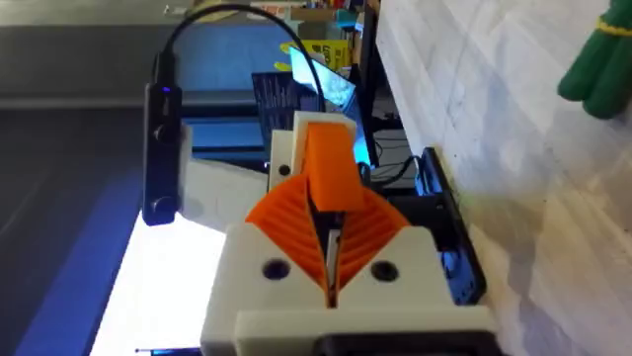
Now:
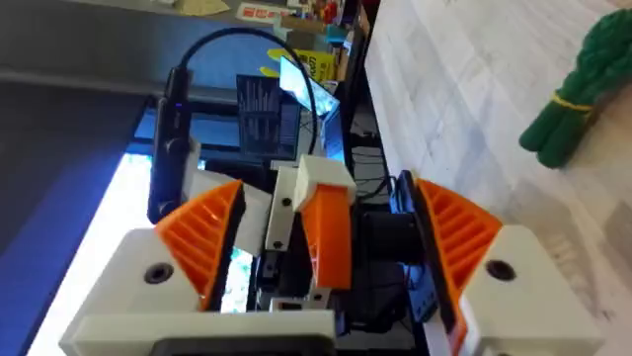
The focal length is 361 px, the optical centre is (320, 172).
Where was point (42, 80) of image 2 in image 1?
[73, 105]
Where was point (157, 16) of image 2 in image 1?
[170, 27]
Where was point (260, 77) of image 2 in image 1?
[275, 73]
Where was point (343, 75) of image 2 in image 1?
[358, 59]
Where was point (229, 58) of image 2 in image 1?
[244, 59]
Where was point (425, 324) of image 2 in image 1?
hidden
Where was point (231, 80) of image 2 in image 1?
[248, 80]
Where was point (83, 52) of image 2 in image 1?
[106, 73]
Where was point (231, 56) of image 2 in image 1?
[246, 57]
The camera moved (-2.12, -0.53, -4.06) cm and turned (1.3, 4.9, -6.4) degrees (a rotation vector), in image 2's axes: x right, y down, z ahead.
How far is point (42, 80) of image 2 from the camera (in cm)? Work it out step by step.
Match in image 1: (73, 105)
Lens distortion: small
Corrected for the turn = (73, 105) rotated by (-1.3, -4.9, 6.4) degrees = (36, 79)
Disparity in x = 36 − 42 = -6 px, too small to triangulate
Depth by eye ≈ 309.6 cm
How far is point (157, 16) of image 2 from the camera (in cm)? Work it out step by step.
Match in image 1: (170, 27)
Lens distortion: small
Corrected for the turn = (170, 27) rotated by (-1.3, -4.9, 6.4) degrees = (152, 13)
Disparity in x = 152 − 157 = -5 px, too small to triangulate
Depth by eye ≈ 284.7 cm
